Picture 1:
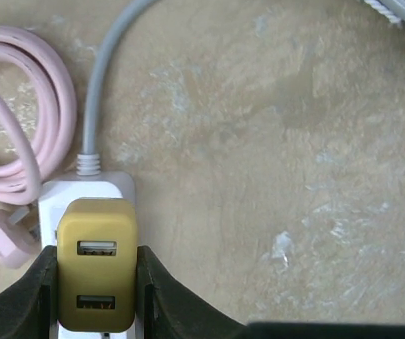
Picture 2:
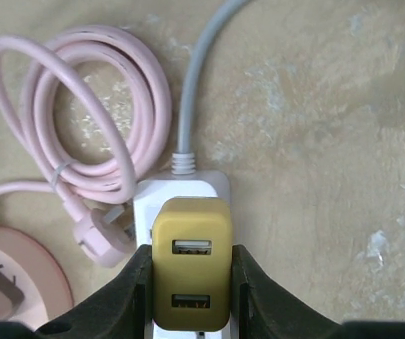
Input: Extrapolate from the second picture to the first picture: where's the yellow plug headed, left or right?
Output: left
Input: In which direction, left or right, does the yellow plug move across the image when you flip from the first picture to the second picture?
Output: right
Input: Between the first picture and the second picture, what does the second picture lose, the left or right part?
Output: right
